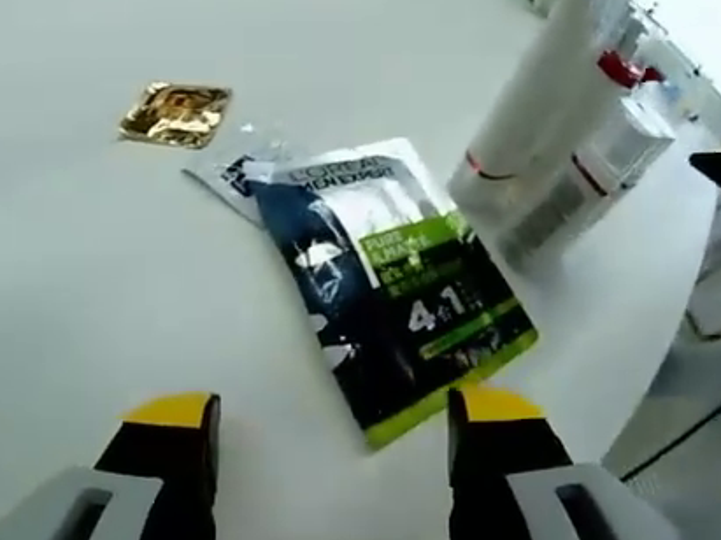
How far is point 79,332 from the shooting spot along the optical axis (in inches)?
5.28

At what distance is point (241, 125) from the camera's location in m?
0.219

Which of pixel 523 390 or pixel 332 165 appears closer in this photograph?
pixel 523 390

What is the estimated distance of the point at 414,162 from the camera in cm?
24.0

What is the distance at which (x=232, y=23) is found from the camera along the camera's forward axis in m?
0.282

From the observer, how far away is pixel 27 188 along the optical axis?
15.2cm

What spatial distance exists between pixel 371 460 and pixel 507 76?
0.421 meters

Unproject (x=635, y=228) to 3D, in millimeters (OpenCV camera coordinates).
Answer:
(286, -31, 305)

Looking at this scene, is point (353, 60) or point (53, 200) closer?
point (53, 200)

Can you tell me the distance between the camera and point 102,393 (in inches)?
4.99

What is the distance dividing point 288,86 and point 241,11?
0.487 ft

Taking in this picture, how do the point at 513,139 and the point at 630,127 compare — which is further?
the point at 513,139

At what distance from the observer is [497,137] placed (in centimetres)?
18.9

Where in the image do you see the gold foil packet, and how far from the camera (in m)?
[176, 114], 0.208 m

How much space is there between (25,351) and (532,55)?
0.927 feet

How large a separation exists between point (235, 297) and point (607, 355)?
0.242 meters

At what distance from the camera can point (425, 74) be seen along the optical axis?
0.315m

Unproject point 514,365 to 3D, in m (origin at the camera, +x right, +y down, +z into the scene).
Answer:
(0.087, 0.055, 0.192)

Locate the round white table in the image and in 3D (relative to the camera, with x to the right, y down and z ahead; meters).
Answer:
[25,258], at (-0.174, 0.001, 0.136)
